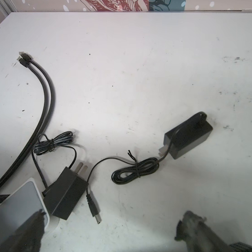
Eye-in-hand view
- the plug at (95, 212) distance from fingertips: 110 millimetres.
